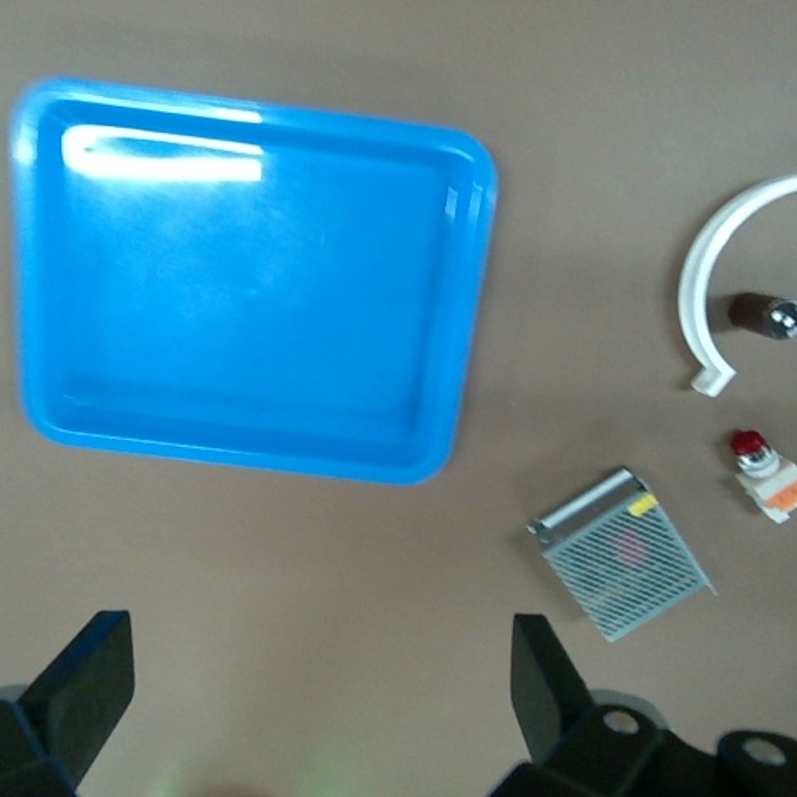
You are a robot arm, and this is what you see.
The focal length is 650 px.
**What planar move lines the claw up with the blue tray @ x=251, y=274, no forward motion?
(A) left: 7.5 cm, down: 13.3 cm
(B) left: 7.5 cm, up: 13.3 cm
(C) right: 7.5 cm, down: 13.3 cm
(D) right: 7.5 cm, up: 13.3 cm**
B

**How far past the fingertips, in the pointing direction, is the blue tray @ x=251, y=274?
(A) 62.1 cm
(B) 34.2 cm**
B

